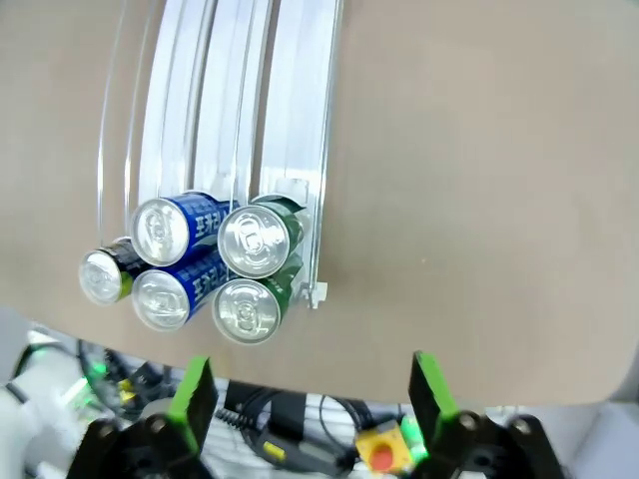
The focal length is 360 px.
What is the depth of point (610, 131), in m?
0.326
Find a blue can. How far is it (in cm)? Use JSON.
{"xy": [170, 294], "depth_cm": 25.9}
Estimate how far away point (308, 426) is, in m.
0.594
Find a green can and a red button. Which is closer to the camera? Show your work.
Green can: at (250, 306), depth ≈ 25.3 cm
Red button: at (380, 461), depth ≈ 48.4 cm
Compare the depths: 25.3 < 48.4
Closer: green can
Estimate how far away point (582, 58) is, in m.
0.313
